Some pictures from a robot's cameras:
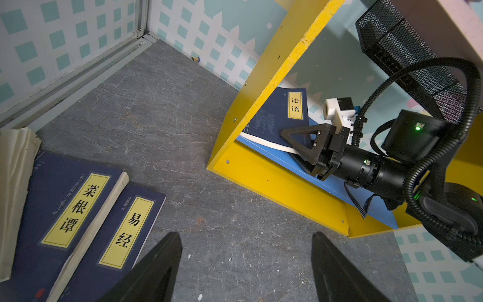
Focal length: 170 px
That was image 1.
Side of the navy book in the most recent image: left.
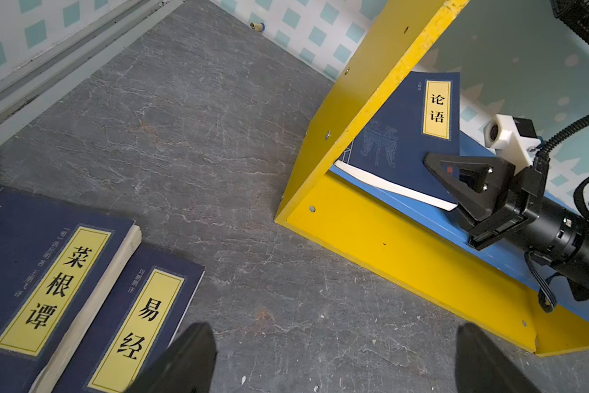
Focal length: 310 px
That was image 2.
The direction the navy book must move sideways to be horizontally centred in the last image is left.
